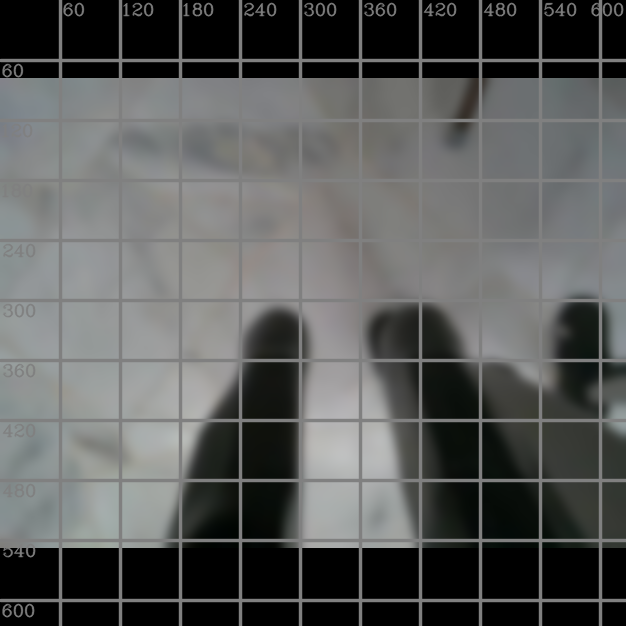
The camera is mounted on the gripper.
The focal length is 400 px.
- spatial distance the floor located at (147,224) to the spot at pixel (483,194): 0.523 m
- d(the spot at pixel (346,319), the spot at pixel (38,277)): 0.525 m
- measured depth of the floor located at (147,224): 0.639 m
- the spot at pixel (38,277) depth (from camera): 0.668 m
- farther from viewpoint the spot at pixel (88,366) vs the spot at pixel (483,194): the spot at pixel (88,366)
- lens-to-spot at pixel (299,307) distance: 0.621 m
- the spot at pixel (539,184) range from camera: 0.575 m
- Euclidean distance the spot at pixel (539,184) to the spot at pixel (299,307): 0.396 m
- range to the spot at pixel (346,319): 0.616 m
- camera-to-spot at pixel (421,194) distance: 0.590 m
